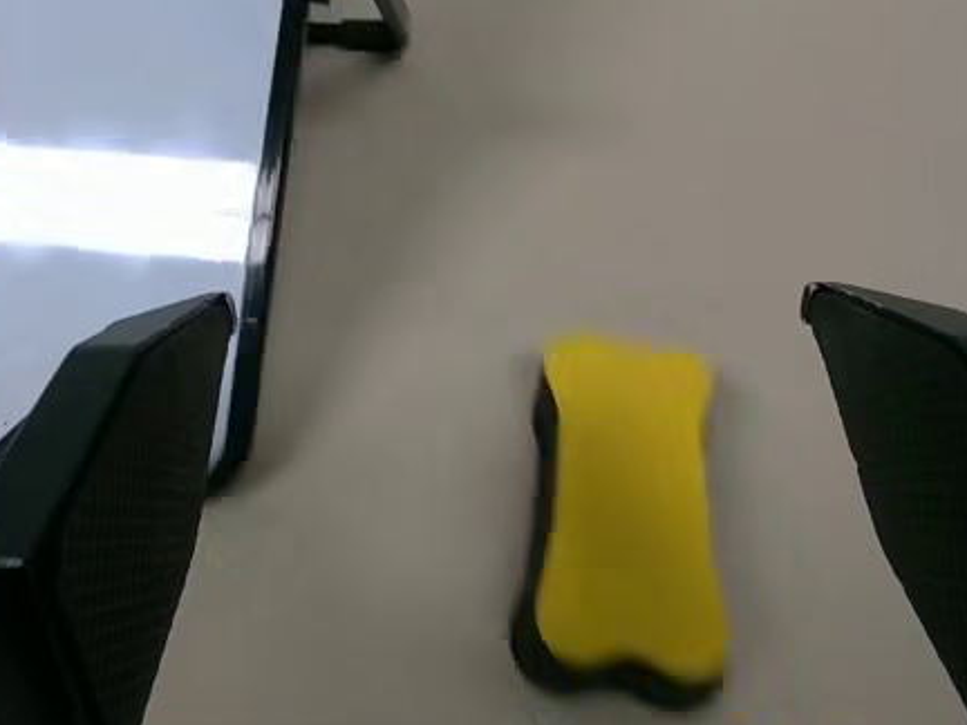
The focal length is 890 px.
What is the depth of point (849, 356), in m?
0.096
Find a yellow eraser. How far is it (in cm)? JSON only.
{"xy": [618, 609], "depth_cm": 16.5}
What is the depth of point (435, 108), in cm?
28.4
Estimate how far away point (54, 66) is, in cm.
19.5
